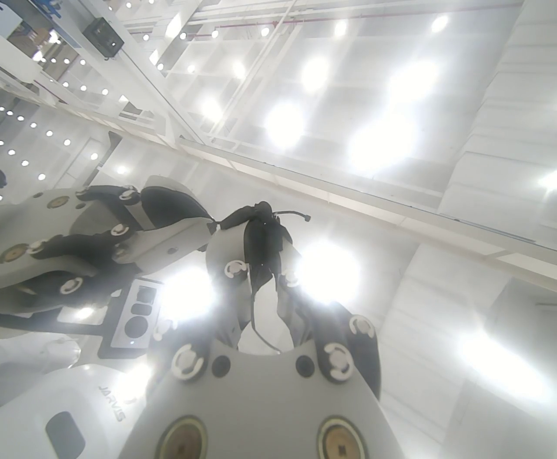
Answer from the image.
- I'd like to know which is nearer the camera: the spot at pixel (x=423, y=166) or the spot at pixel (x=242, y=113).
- the spot at pixel (x=423, y=166)
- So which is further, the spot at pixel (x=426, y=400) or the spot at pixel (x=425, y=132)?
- the spot at pixel (x=425, y=132)
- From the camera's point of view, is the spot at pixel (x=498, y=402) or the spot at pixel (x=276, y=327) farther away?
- the spot at pixel (x=276, y=327)
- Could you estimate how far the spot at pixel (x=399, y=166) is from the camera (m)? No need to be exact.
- 2.7 metres
